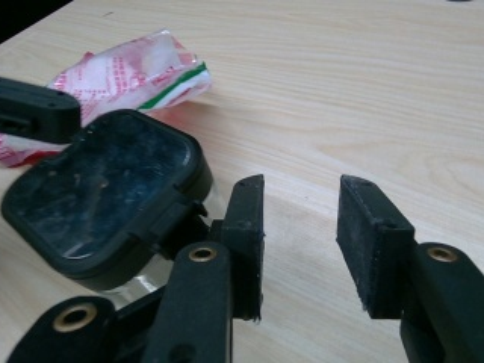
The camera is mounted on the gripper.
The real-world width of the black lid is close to 7.4 centimeters.
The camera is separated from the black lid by 13.8 centimeters.
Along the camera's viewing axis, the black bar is 15.4 centimeters out.
